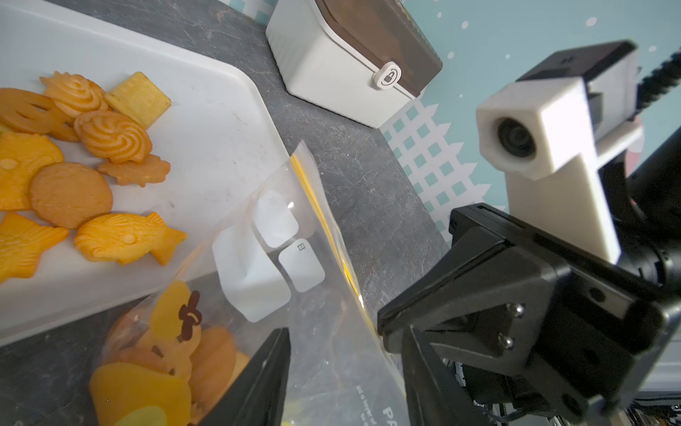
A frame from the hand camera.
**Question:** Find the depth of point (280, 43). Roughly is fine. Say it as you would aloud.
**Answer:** forty-five centimetres

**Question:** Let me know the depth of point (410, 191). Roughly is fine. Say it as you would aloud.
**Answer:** sixty-four centimetres

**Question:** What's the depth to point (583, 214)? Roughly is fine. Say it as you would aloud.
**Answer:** ten centimetres

